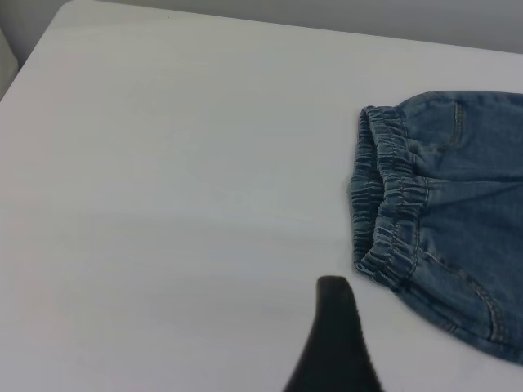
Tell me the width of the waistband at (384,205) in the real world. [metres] 0.083 m.
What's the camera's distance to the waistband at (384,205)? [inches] 21.2 in.
